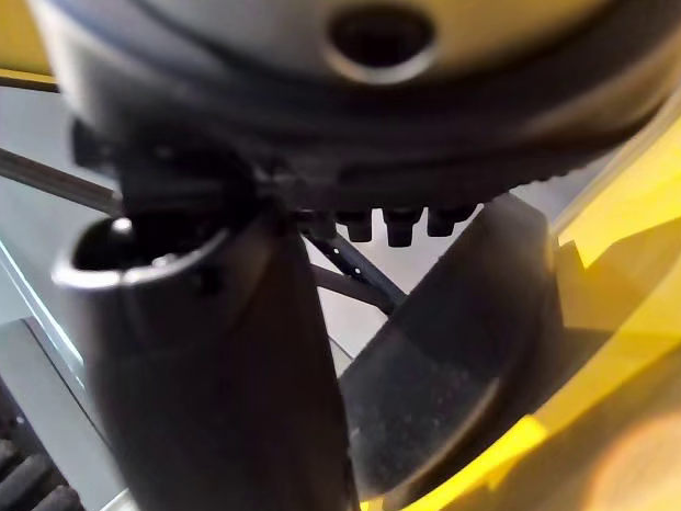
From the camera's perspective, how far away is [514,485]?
0.087 metres

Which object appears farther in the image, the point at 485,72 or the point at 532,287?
the point at 532,287

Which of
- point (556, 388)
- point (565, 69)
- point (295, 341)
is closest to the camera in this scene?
point (565, 69)

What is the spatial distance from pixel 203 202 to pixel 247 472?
0.052 metres

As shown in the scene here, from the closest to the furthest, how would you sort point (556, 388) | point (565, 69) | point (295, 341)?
point (565, 69)
point (295, 341)
point (556, 388)

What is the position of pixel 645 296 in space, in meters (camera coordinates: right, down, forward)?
(0.101, 0.014, 0.106)

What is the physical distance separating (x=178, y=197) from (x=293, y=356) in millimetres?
38

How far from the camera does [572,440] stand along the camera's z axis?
0.084 metres

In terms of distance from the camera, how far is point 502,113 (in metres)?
0.049

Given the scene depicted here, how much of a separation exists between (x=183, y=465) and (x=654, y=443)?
10.0 cm

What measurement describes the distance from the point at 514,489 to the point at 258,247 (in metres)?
0.092

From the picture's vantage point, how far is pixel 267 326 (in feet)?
0.204

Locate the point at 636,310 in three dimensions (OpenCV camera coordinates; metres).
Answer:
(0.095, 0.018, 0.103)

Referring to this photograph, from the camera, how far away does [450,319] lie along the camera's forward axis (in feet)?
0.361

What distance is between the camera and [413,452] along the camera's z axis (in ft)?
0.373

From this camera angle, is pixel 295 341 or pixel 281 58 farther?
pixel 295 341

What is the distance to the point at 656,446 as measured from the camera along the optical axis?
0.070 meters

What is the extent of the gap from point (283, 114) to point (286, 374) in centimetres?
4.9

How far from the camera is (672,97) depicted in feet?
0.679

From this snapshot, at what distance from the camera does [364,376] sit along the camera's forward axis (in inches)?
4.61

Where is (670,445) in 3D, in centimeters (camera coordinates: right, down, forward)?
(7.2, 4.2, 6.9)

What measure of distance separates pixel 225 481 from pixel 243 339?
0.028 m
